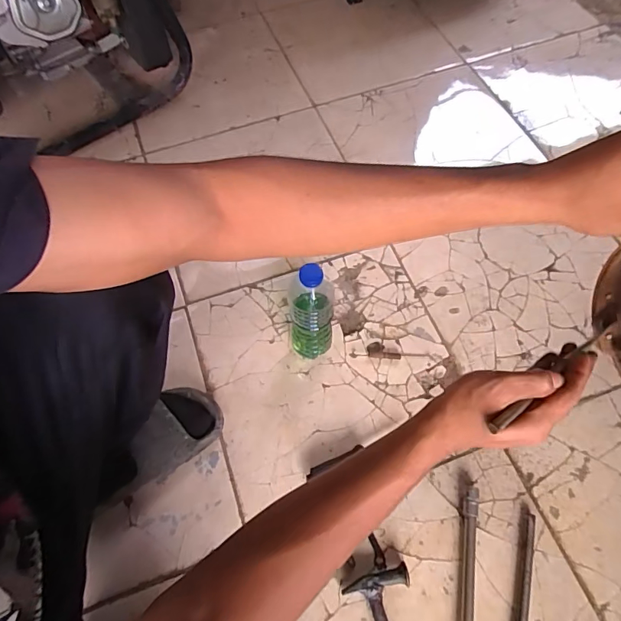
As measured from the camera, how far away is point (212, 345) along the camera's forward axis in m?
0.738

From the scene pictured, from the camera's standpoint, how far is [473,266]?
80.2 centimetres

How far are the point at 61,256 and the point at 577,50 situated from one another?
123.4cm

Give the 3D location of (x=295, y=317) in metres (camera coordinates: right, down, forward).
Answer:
(-0.021, 0.010, 0.621)

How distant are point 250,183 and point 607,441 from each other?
2.170 feet

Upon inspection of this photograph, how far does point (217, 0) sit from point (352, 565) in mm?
1256

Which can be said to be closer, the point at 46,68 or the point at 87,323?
the point at 87,323

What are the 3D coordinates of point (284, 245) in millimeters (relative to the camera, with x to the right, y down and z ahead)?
(-20, -51, 347)

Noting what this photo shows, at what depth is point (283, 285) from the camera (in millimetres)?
782

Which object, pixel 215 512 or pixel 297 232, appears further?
pixel 215 512

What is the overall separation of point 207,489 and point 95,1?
867 millimetres

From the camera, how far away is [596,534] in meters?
0.602

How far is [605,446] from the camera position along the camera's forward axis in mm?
657

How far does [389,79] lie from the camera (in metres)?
0.999

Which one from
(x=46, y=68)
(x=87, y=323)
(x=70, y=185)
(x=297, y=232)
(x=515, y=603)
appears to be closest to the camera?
(x=70, y=185)

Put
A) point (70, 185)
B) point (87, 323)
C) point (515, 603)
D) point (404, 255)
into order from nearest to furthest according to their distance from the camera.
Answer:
point (70, 185)
point (87, 323)
point (515, 603)
point (404, 255)

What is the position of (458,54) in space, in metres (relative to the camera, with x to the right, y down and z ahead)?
(0.347, -0.599, 1.034)

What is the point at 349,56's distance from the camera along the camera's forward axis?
1.036 meters

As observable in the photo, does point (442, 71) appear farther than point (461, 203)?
Yes

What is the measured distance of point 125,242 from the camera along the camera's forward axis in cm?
27.8

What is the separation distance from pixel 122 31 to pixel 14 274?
0.835 m

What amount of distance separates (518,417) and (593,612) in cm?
41.1

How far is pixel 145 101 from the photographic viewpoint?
3.068 feet
